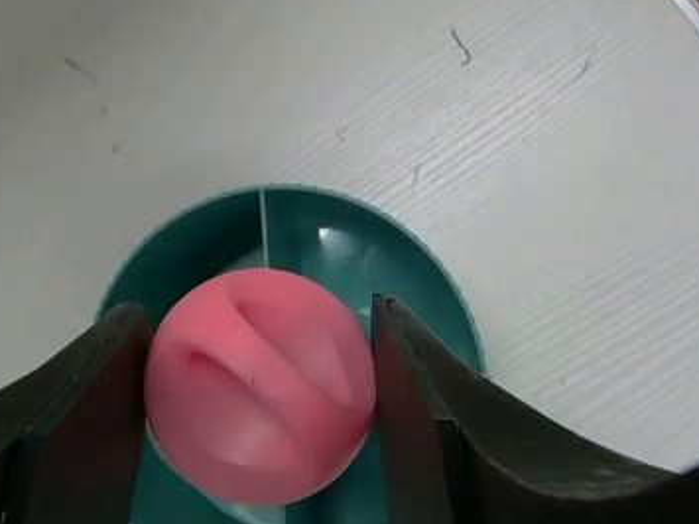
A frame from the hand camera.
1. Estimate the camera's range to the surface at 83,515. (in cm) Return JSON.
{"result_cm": 9.7}
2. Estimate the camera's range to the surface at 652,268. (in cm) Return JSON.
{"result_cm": 36.0}
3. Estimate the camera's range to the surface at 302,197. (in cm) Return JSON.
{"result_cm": 29.9}
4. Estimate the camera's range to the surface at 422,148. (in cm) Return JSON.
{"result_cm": 37.4}
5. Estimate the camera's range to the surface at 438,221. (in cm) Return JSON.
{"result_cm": 37.1}
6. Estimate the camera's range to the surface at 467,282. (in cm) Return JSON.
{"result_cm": 36.8}
